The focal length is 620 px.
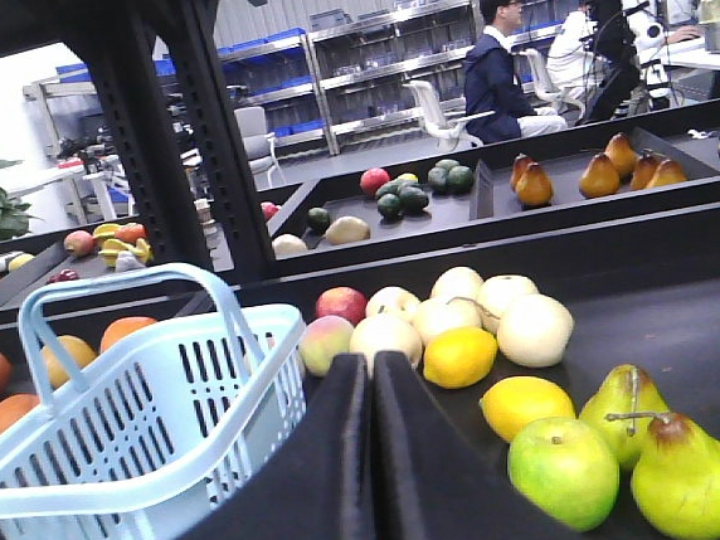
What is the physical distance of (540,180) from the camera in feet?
4.090

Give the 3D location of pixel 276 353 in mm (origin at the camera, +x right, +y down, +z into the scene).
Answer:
(-71, 70, 530)

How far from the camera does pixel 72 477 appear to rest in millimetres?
539

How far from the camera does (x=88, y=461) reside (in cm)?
58.1

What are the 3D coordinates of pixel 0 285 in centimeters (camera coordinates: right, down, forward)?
(-87.9, 3.6, 154.9)

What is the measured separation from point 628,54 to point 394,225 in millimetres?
1522

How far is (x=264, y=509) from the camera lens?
6.9cm

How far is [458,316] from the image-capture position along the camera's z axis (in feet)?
2.436

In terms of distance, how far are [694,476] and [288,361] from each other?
1.091ft

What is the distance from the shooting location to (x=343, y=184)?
1.743 meters

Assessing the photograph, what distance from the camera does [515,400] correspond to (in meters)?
0.561

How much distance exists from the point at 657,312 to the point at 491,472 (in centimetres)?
76.1

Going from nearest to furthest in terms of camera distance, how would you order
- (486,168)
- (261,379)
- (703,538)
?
(703,538) → (261,379) → (486,168)

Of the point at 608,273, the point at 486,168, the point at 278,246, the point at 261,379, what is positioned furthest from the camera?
the point at 486,168

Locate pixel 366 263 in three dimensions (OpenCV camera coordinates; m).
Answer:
(0.010, -0.010, 0.971)

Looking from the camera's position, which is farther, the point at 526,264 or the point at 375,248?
the point at 375,248

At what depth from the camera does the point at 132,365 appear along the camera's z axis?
0.637m

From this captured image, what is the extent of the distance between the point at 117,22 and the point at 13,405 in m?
0.566

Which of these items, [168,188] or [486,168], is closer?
[168,188]

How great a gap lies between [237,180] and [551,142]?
3.201 ft

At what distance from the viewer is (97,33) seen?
2.997ft

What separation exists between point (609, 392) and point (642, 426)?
3.4 cm

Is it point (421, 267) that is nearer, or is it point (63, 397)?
point (63, 397)
